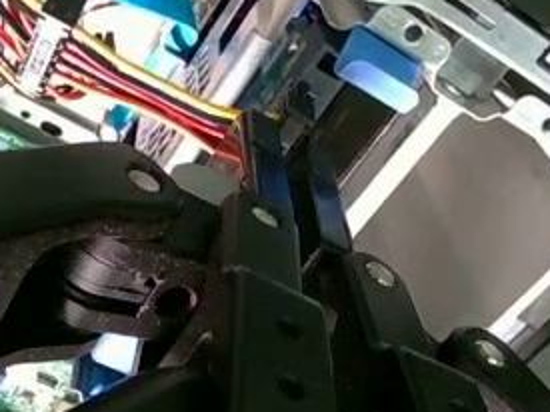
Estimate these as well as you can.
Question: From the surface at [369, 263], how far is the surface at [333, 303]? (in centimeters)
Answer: Looks like 1.2 centimeters.

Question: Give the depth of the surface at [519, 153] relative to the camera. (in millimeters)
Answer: Close to 235 millimeters.

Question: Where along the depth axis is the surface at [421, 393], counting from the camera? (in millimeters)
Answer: Depth: 95 millimeters.

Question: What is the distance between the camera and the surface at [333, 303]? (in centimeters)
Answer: Somewhere near 12.2 centimeters.

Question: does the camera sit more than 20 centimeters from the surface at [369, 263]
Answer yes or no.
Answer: No.

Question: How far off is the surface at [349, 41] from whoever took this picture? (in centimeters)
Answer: 15.0 centimeters or so.

